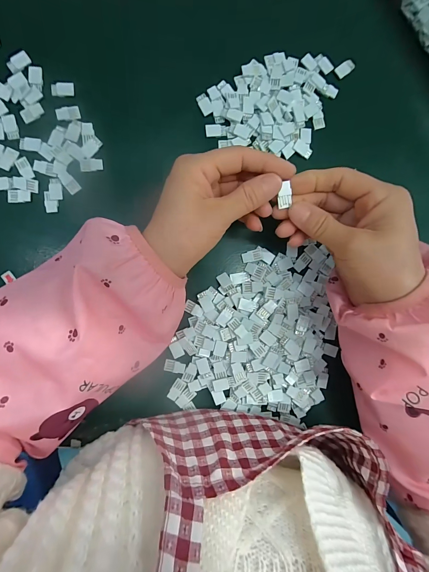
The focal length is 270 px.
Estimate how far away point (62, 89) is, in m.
0.261
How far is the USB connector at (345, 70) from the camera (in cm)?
28.8
